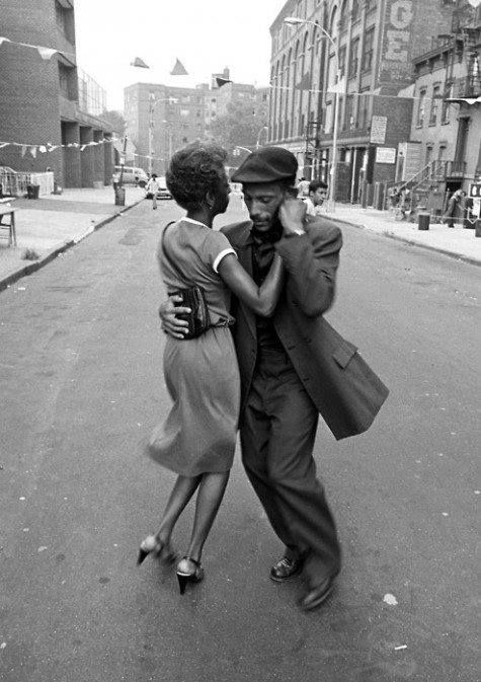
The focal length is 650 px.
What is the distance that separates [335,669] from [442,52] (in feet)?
123

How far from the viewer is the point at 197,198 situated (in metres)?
2.63

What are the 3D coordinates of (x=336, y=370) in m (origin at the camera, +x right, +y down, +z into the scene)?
(0.40, 0.12, 2.69)

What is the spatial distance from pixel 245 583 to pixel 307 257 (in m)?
1.55

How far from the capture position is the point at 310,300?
248 centimetres

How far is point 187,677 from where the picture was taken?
2.40 m

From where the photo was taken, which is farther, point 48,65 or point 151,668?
point 48,65

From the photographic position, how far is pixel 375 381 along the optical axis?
111 inches

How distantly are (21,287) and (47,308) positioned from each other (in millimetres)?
1838

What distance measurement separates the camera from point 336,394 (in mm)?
2711

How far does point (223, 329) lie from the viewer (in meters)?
2.73

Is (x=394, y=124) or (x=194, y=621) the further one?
(x=394, y=124)

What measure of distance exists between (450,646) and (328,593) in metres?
0.53

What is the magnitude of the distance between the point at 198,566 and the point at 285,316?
1199mm

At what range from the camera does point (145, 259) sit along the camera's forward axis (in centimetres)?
1427

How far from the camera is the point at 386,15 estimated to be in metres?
39.5

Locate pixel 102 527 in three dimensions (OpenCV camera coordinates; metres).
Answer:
(-0.74, 1.00, 3.46)

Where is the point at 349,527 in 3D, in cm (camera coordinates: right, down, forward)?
(59, 101, 350)

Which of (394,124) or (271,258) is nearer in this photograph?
(271,258)

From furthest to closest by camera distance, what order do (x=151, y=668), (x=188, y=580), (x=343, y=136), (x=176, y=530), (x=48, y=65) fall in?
(x=343, y=136), (x=48, y=65), (x=176, y=530), (x=188, y=580), (x=151, y=668)

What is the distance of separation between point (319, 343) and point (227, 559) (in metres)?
1.23

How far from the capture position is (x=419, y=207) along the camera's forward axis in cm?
3158

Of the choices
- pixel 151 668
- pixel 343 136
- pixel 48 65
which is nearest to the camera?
pixel 151 668
